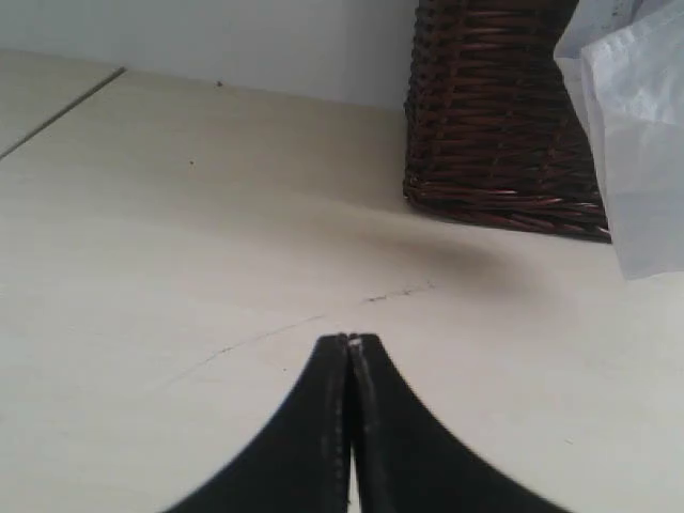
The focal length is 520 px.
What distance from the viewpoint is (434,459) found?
0.227 ft

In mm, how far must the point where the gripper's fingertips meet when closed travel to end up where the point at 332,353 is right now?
17

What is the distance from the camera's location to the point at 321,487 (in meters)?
0.063

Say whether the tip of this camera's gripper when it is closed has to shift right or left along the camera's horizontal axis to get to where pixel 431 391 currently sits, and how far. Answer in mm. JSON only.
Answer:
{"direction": "right", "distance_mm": 54}

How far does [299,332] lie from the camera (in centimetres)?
34.7

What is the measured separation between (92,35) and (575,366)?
65.8 cm

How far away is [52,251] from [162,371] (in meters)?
0.149

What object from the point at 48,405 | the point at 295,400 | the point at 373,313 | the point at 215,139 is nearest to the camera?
the point at 295,400

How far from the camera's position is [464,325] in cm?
37.3

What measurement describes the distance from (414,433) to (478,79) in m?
0.360

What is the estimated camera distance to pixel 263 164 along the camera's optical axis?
0.529 metres

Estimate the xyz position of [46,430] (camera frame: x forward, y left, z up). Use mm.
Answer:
(277, 153, -103)

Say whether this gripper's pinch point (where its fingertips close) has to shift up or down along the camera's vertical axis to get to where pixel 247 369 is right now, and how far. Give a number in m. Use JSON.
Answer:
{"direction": "down", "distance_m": 0.052}

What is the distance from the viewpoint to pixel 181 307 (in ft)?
1.177

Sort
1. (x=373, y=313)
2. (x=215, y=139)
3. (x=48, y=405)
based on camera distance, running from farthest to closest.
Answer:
(x=215, y=139) → (x=373, y=313) → (x=48, y=405)

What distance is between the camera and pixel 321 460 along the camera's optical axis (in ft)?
0.229

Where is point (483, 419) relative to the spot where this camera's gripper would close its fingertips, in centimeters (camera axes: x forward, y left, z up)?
(18.9, -8.2, -7.7)

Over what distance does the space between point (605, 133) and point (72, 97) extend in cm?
55.4

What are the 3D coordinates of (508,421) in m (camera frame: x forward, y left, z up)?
(0.309, -0.098, -0.110)

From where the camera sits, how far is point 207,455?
0.274m

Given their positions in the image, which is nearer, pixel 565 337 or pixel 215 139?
pixel 565 337

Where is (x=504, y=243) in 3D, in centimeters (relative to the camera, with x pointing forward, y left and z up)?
(46.0, -14.4, -0.9)

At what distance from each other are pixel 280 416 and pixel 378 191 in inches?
17.11

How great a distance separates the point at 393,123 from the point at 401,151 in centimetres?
7.0

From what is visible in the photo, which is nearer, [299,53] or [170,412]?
[170,412]

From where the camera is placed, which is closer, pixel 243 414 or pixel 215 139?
pixel 243 414

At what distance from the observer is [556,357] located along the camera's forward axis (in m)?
0.357
